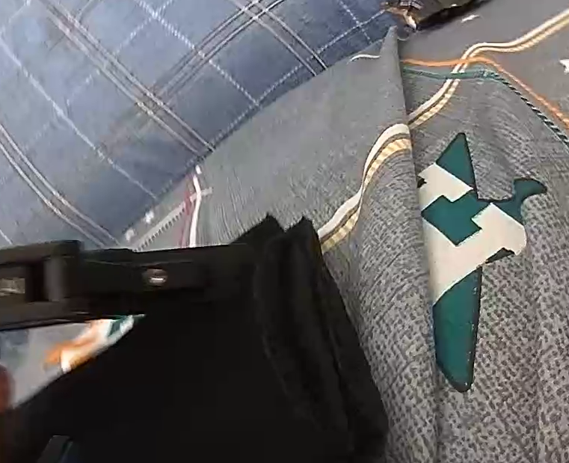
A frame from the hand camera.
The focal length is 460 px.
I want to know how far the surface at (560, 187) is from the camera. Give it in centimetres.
Around 11.6 cm.
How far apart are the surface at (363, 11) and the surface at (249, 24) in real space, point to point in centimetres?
Around 13.4 cm.
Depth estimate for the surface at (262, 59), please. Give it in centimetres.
Around 50.3 cm.
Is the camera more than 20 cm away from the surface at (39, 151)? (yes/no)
Yes.
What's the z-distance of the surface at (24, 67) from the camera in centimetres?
Around 49.7 cm.
